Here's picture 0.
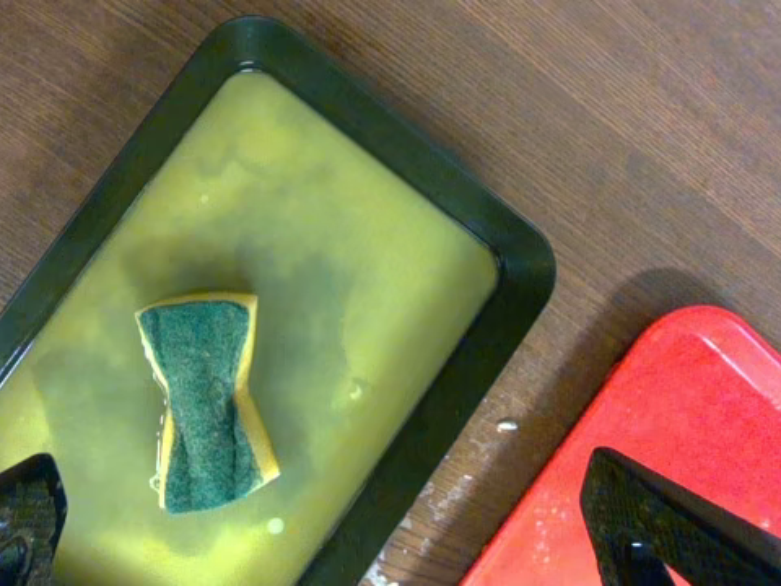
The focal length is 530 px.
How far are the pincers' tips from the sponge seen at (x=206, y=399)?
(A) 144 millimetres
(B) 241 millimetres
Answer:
(A)
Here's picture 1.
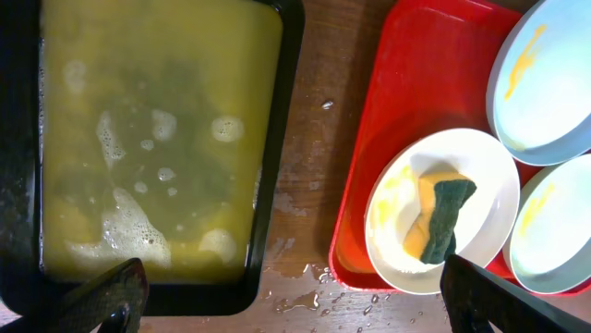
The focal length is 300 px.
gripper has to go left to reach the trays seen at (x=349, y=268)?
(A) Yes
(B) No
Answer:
(B)
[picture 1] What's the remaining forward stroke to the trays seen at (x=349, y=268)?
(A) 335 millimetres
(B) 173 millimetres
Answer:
(B)
